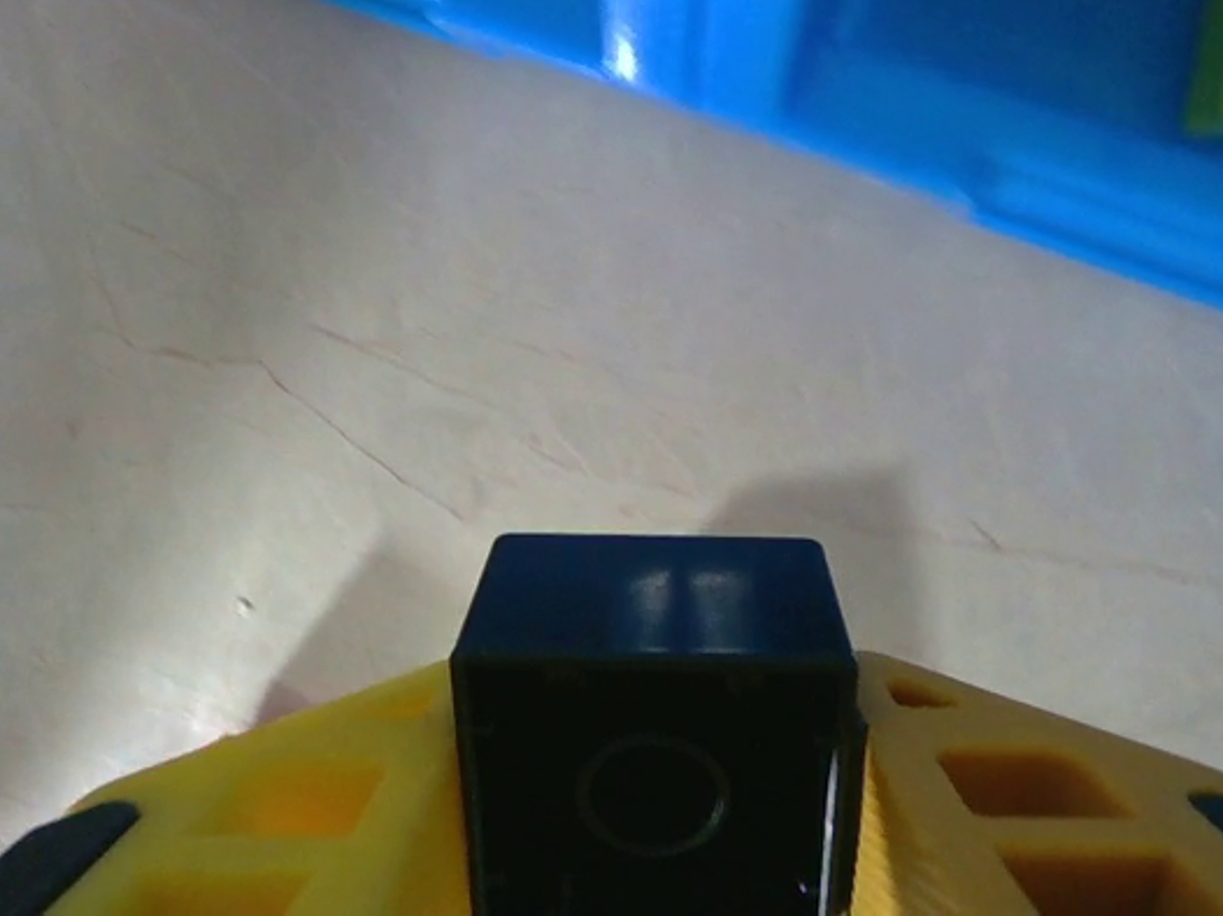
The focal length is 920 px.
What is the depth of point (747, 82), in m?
0.120
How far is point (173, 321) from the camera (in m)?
0.214
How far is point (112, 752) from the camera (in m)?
0.235
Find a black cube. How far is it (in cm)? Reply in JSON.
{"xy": [659, 724], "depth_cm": 7.6}
